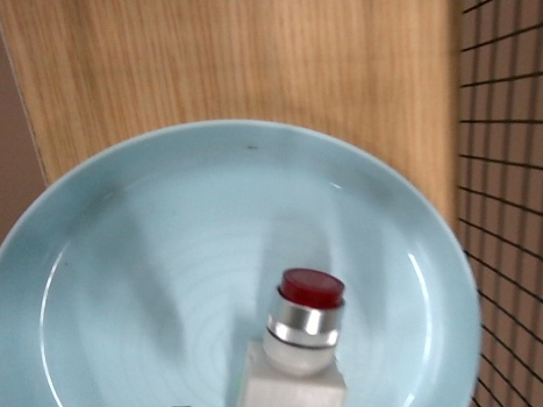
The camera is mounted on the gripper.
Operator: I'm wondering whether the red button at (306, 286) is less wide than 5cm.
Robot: Yes
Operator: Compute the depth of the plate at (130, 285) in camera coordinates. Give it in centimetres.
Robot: About 17.0cm
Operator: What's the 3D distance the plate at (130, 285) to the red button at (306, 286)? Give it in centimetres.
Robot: About 6.9cm
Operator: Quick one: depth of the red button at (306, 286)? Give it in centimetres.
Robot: About 15.7cm
